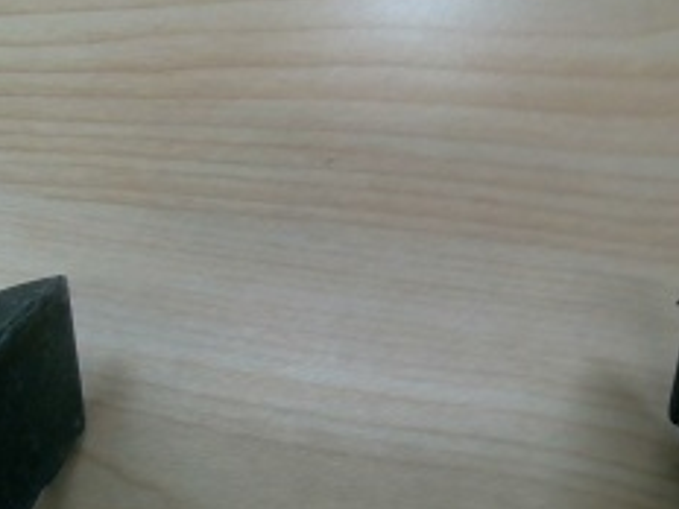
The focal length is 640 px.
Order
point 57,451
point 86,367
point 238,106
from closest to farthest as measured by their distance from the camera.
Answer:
point 57,451 < point 86,367 < point 238,106

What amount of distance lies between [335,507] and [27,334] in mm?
52

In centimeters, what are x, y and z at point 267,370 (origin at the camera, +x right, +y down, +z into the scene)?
(-1.2, 1.9, 10.5)

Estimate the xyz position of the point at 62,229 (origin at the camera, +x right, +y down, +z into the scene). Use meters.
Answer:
(-0.051, -0.005, 0.116)

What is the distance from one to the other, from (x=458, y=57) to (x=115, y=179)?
0.254ft

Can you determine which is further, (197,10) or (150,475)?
(197,10)

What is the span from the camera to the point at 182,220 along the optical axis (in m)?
0.118

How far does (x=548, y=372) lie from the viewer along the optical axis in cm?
10.8

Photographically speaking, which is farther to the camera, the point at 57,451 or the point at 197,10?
the point at 197,10

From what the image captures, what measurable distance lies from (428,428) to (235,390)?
3.2 centimetres

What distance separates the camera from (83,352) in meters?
0.105

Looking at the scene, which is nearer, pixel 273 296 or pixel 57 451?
pixel 57 451

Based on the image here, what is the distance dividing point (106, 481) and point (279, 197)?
0.189 ft

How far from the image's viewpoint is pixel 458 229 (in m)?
0.120

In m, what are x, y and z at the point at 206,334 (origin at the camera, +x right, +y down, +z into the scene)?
(-0.023, 0.014, 0.108)

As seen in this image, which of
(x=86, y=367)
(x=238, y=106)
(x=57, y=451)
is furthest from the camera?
(x=238, y=106)

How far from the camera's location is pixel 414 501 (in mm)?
97

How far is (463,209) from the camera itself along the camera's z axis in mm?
122

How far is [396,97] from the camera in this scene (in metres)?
0.134

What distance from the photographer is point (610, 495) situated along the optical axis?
99mm

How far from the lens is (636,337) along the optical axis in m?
0.112

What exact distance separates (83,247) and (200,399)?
0.037 m

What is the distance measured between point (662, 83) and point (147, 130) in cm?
11.0
